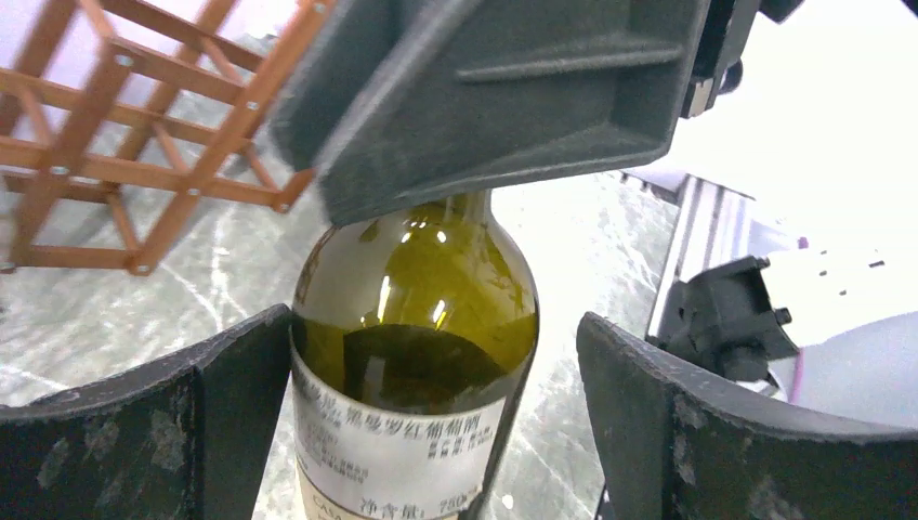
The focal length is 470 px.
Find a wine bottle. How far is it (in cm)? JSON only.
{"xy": [416, 329], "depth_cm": 10.7}
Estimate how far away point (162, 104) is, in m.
0.49
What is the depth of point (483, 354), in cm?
11.1
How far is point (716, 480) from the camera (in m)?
0.07
